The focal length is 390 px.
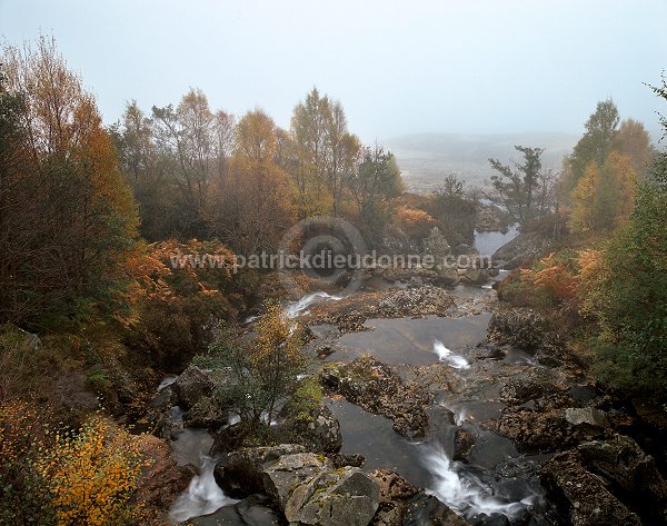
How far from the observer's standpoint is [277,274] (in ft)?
137

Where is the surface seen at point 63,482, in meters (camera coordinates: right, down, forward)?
(-6.79, 5.51, 9.81)

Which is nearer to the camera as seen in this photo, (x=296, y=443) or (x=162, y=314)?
(x=296, y=443)

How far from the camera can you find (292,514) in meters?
12.9

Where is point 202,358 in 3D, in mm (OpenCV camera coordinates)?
(-5842, 4276, 17438)

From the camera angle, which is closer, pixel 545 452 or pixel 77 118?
pixel 545 452

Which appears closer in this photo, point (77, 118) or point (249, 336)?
point (77, 118)

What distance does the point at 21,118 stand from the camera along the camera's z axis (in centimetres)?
2200

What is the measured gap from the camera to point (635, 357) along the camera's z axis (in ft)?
56.9

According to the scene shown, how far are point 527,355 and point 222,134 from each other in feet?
133

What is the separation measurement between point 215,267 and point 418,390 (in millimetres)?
21388

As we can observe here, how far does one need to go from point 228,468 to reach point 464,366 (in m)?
16.7

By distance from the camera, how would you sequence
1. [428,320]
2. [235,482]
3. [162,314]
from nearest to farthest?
[235,482] → [162,314] → [428,320]

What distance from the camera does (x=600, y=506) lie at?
1309 cm

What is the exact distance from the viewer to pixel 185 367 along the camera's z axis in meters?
25.8

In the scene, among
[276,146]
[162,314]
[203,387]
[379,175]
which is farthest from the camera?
[379,175]

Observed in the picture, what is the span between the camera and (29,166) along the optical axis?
1936cm

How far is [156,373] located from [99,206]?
10.5 m

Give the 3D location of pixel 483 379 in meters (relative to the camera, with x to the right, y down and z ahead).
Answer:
(9.25, 7.22, 24.12)

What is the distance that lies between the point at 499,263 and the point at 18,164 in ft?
176

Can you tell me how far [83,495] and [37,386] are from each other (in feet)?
22.2

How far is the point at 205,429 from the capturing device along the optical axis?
763 inches

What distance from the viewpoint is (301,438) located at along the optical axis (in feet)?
59.0
